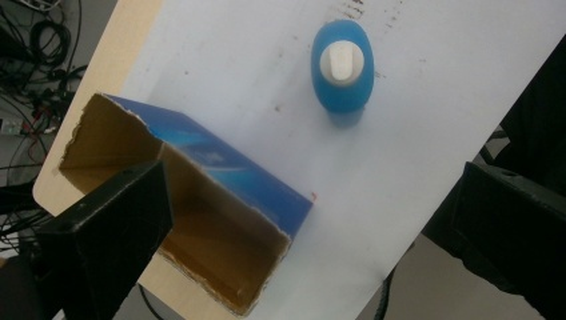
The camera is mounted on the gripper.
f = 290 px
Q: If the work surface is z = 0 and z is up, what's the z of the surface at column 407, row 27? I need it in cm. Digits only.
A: 0.0
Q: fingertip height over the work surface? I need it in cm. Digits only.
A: 30.1
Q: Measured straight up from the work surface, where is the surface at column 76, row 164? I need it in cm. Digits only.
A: 14.1
